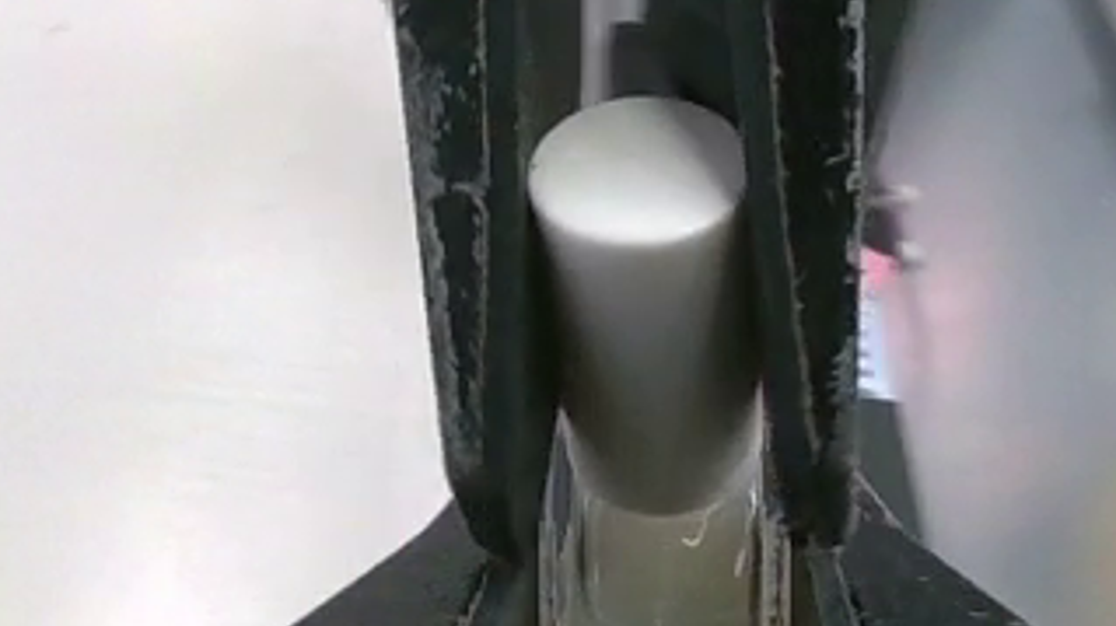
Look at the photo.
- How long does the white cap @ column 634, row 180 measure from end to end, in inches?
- ~1.2 inches
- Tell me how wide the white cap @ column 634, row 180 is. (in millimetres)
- ~13 millimetres
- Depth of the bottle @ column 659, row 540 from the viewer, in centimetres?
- ~10.5 centimetres
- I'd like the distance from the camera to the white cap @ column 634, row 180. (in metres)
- ~0.092 metres
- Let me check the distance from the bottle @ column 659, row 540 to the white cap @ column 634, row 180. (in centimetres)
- ~2.9 centimetres
